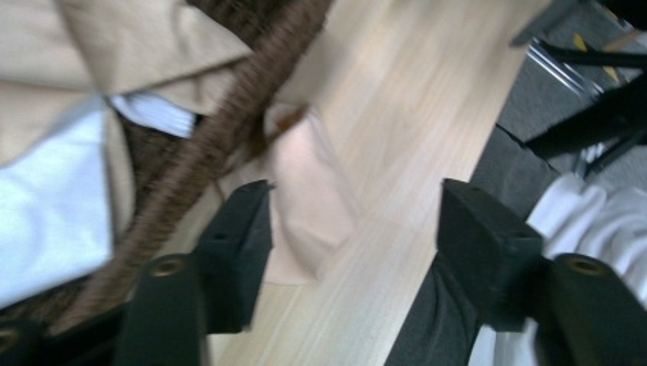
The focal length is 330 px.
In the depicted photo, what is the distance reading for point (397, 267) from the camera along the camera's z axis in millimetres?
249

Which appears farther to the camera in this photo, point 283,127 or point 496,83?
point 496,83

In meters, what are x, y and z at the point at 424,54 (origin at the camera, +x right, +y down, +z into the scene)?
(0.085, -0.109, 0.277)

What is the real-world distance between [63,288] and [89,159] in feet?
0.24

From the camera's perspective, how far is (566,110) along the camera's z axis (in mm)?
1164

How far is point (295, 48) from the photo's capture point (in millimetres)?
169

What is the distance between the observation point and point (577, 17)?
46.46 inches

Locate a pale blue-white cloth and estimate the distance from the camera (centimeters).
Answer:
[46,206], 17.1 centimeters

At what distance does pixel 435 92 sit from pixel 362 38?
7.5 cm

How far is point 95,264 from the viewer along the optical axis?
0.17 meters

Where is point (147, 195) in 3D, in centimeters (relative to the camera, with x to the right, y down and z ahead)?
(-10.7, 0.8, 20.0)

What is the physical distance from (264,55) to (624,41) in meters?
1.42

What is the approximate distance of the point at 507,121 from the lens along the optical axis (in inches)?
42.45

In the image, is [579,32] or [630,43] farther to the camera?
[579,32]

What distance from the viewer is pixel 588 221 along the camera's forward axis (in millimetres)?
336

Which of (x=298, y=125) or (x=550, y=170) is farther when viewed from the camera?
(x=550, y=170)

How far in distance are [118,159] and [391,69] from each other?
0.20 metres

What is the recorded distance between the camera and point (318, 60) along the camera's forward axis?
0.25 metres
